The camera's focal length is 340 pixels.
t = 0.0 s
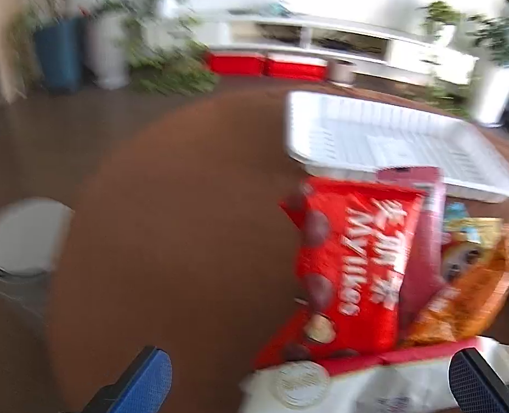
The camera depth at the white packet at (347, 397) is 0.13 meters.
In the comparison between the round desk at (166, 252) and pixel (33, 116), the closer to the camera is the round desk at (166, 252).
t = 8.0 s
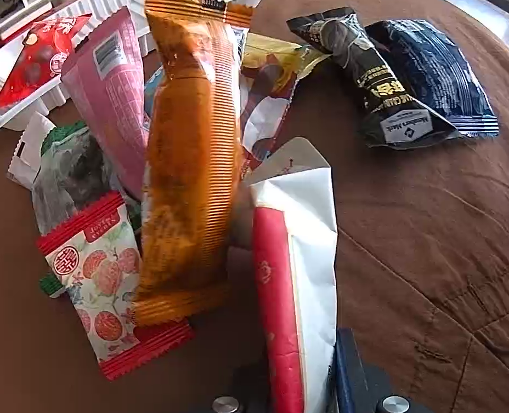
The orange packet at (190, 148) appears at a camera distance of 0.10 meters.
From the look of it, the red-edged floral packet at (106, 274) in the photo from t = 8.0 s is 0.12 meters from the camera.
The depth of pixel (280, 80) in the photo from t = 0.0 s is 1.98 meters.
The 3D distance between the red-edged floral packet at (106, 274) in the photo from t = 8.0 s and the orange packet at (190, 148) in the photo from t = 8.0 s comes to 0.06 meters.
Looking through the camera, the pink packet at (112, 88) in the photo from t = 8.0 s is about 0.13 meters away.
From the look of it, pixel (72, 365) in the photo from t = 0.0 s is 0.18 meters from the camera.
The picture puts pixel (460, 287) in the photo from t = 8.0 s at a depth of 0.13 meters.
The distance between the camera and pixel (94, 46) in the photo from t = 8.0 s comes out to 0.13 meters.
